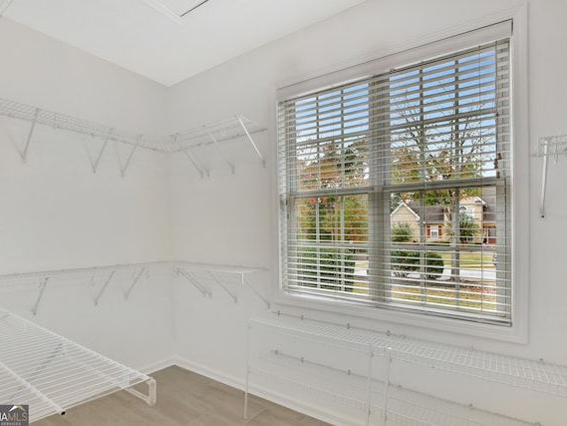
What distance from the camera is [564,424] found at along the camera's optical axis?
4.96ft

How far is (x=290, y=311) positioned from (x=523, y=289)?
1.34m

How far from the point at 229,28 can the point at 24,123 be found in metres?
1.49

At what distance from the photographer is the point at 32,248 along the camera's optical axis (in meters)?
2.29

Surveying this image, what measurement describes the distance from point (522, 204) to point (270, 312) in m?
1.65

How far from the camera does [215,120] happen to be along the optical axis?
111 inches

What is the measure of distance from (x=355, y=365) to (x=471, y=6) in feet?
6.65

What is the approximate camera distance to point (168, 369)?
9.71 ft

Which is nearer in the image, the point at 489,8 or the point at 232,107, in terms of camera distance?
the point at 489,8

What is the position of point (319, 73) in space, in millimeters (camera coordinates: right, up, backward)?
(229, 892, -2213)

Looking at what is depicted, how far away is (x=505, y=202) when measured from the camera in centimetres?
167

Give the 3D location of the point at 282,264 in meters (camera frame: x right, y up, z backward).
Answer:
(-0.01, -0.36, -2.42)

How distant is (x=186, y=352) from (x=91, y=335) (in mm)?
796

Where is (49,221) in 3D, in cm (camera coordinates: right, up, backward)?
(-160, -6, -237)

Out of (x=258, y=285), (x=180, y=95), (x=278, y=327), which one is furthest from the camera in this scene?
(x=180, y=95)

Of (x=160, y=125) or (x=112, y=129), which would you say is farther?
(x=160, y=125)

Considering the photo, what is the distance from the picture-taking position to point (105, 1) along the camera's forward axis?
1983 mm

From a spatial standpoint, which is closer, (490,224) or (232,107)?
(490,224)

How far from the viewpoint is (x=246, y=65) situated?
260cm

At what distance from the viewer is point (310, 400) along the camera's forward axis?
7.34ft

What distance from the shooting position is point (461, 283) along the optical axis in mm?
1774

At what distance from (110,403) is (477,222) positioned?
259cm

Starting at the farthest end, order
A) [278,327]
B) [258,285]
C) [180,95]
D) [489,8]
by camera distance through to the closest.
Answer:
[180,95], [258,285], [278,327], [489,8]
